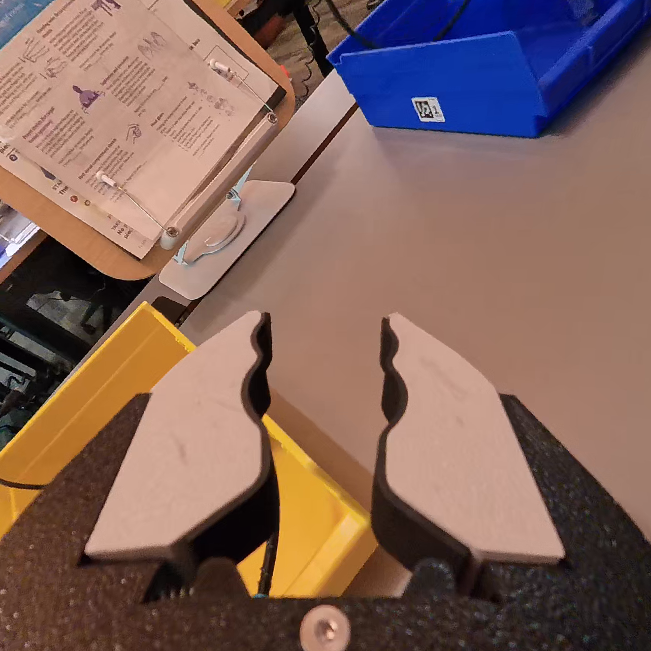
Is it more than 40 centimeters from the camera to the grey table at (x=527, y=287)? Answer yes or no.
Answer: no
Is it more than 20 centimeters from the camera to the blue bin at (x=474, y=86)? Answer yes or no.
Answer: yes
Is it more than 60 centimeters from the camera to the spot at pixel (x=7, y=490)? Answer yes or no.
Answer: no
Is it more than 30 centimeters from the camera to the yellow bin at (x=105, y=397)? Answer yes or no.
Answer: yes
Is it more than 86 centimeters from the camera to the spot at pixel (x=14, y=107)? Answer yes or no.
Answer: no
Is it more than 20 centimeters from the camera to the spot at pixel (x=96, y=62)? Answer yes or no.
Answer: yes
